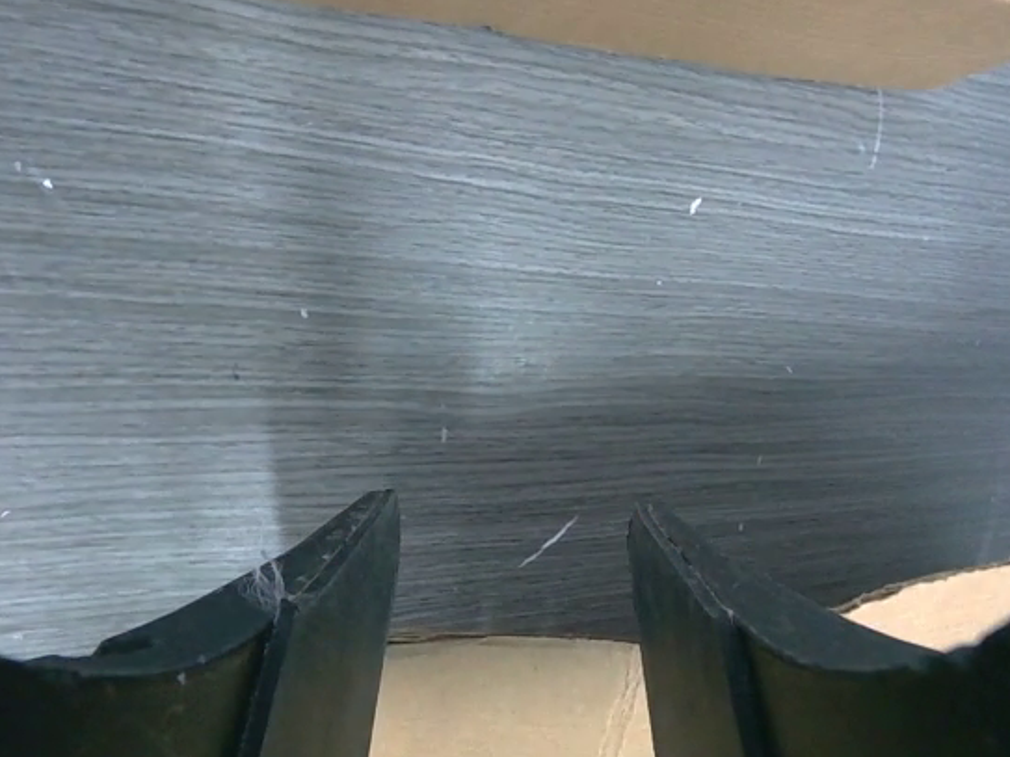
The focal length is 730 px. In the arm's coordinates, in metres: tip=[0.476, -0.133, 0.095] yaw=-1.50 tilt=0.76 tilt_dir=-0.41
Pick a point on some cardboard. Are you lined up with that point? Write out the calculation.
Cardboard: pixel (854, 26)
Where the gripper would land if it went straight down: (403, 422)
Error right in the picture ≈ 0.121 m
Error up in the picture ≈ 0.115 m
Picture right, in the arm's axes = (cos(yaw), sin(yaw)) = (cos(-1.50), sin(-1.50)) = (0.071, -0.997)
Picture up, in the arm's axes = (-sin(yaw), cos(yaw)) = (0.997, 0.071)
Move = error right × picture right + error up × picture up = 0.121 × (0.071, -0.997) + 0.115 × (0.997, 0.071) = (0.123, -0.112) m
Target = tip + move = (0.476, -0.133) + (0.123, -0.112) = (0.599, -0.245) m
Distance to move = √(0.123² + (-0.112)²) = 0.166 m
Lined up (within 0.02 m)? 0.166 ≥ 0.02, so no
